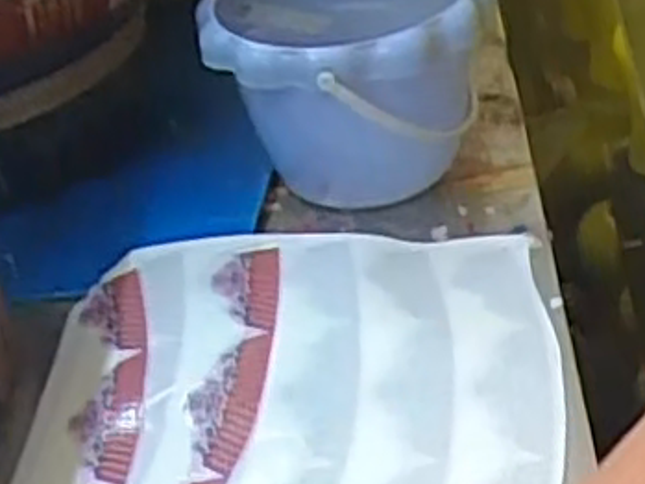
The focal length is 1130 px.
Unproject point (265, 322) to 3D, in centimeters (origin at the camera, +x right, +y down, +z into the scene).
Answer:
(-2.8, 3.9, 56.1)

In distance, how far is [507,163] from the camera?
0.669 meters

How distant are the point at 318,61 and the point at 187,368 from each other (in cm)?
16.0

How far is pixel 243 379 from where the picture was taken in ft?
1.748

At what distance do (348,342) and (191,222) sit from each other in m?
0.161

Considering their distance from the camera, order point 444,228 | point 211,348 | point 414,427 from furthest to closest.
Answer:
point 444,228 > point 211,348 > point 414,427

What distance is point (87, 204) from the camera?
0.676m

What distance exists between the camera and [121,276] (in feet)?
2.005

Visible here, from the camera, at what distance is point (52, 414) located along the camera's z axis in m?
0.542

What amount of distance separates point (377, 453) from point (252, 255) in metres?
0.152

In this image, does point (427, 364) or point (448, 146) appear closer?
point (427, 364)

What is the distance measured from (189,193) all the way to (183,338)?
0.148m

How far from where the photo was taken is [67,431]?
533 millimetres

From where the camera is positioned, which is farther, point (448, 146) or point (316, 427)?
point (448, 146)

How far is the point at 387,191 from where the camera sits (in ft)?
2.078

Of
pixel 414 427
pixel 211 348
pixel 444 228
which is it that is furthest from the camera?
pixel 444 228

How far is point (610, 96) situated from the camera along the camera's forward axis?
1.364 m

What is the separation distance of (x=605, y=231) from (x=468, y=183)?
621 mm

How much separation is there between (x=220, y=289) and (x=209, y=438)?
98 millimetres

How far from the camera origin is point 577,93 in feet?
4.600

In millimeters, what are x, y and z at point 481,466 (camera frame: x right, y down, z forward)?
(66, 94, 472)

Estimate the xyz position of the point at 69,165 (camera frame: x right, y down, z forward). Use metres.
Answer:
(-0.148, -0.045, 0.675)

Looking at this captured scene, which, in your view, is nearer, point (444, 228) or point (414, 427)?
point (414, 427)
